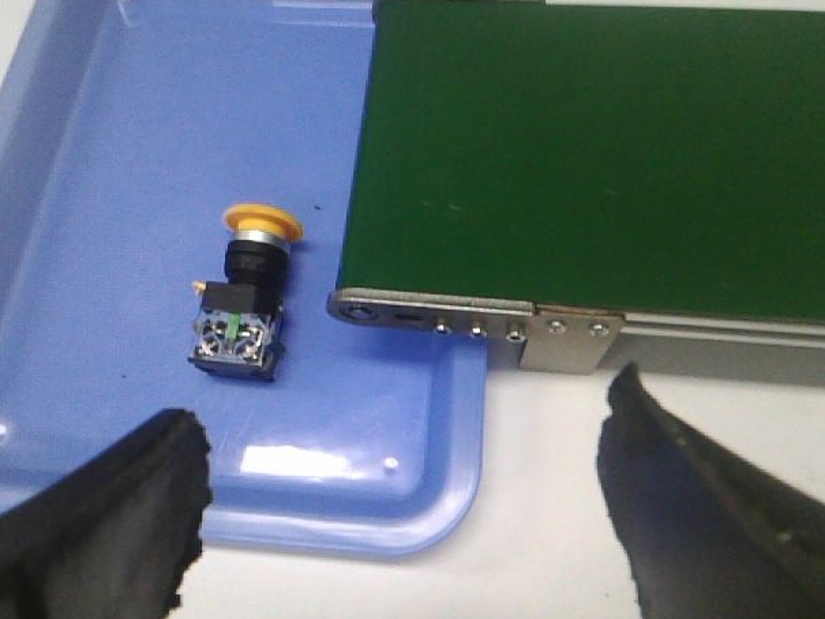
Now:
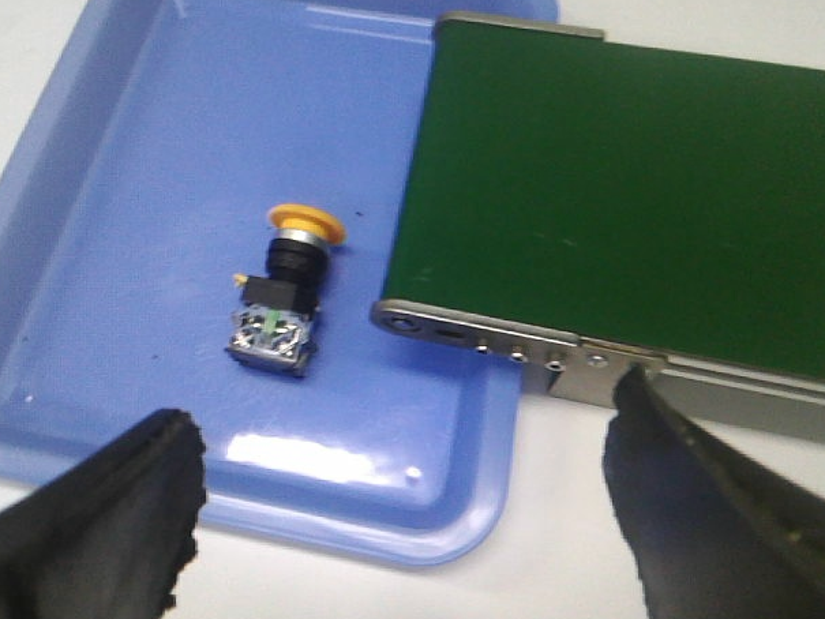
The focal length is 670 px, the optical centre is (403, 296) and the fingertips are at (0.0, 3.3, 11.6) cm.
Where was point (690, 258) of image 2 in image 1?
[641, 214]
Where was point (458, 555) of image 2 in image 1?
[437, 540]
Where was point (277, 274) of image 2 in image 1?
[236, 277]
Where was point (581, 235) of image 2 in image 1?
[533, 202]
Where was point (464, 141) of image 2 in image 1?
[409, 119]
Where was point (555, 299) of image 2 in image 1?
[508, 270]
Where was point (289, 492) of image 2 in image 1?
[267, 498]
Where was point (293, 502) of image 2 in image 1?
[271, 507]
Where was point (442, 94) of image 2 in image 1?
[383, 74]
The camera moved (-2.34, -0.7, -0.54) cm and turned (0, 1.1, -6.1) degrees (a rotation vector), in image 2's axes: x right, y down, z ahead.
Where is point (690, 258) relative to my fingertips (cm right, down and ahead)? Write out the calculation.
Same point in image 1: (641, 214)
Lens distortion: small
With the camera's turn undone = (641, 214) rotated by (0, -1.1, 6.1) degrees = (634, 239)
Parallax in x = 634 - 690 = -56 px
Pixels from centre = 634 - 403 = 231 px
Depth = (focal length * move right - pixels from centre * move ahead) / parallax = (670 * (-2.34) - 231 * (-0.54)) / (-56) = (-1567.8 - (-124.74)) / (-56) = -1443.06 / (-56) = 25.8 cm
Right of the camera = (x - centre x) * depth / focal length = (690 - 403) * 25.8 / 670 = 11.1 cm
Down from the camera = (y - centre y) * depth / focal length = (258 - 296) * 25.8 / 670 = -1.5 cm
From the fingertips = (right, down, depth) - fingertips = (11.1, -1.5, 25.8) - (0.0, 3.3, 11.6) = (11.1, -4.8, 14.2) cm
Is that point where the fingertips would close? no
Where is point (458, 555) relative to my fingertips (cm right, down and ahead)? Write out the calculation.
Same point in image 1: (437, 540)
Lens distortion: small
With the camera's turn undone = (437, 540) rotated by (0, -1.1, 6.1) degrees = (398, 541)
Parallax in x = 398 - 458 = -60 px
Pixels from centre = 398 - 403 = -5 px
Depth = (focal length * move right - pixels from centre * move ahead) / parallax = (670 * (-2.34) - (-5) * (-0.54)) / (-60) = (-1567.8 - 2.7) / (-60) = -1570.5 / (-60) = 26.2 cm
Right of the camera = (x - centre x) * depth / focal length = (458 - 403) * 26.2 / 670 = 2.2 cm
Down from the camera = (y - centre y) * depth / focal length = (555 - 296) * 26.2 / 670 = 10.1 cm
From the fingertips = (right, down, depth) - fingertips = (2.2, 10.1, 26.2) - (0.0, 3.3, 11.6) = (2.2, 6.8, 14.6) cm
Is that point where the fingertips would close? no
